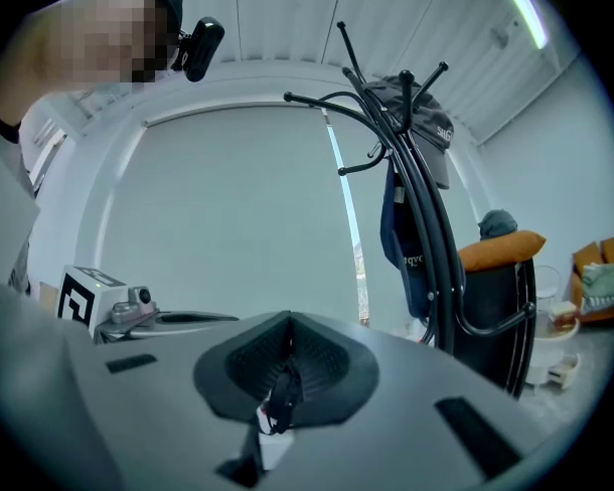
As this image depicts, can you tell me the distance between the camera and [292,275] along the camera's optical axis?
0.737 m

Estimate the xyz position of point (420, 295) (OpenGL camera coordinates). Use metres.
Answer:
(0.161, -0.072, -0.185)

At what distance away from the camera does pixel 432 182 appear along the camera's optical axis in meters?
0.188

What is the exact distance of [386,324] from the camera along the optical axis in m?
0.762

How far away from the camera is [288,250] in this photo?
0.758m

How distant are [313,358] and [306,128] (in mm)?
1268

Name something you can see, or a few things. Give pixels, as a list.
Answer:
- grey cap (428, 110)

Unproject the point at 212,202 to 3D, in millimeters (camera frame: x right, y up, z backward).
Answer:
(-519, 234, -736)

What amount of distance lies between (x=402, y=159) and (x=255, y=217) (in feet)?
2.297

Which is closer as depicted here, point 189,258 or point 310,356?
point 310,356

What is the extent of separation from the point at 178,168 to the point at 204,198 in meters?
0.349

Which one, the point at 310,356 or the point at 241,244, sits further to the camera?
the point at 241,244

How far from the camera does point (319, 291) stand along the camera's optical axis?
2.439 feet

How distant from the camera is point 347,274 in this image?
0.784 meters

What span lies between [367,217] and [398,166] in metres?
0.695

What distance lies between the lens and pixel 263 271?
717 mm

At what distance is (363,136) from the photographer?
40.50 inches

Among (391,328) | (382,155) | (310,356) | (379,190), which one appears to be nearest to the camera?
(310,356)
